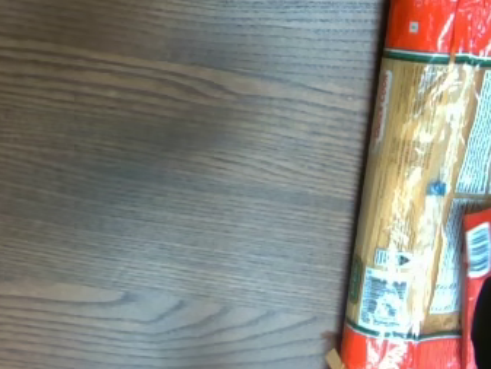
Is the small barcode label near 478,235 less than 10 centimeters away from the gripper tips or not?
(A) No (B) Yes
A
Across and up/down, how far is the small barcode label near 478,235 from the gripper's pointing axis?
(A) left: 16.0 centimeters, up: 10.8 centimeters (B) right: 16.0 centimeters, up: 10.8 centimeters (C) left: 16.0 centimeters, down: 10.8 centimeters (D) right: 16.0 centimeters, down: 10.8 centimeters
D
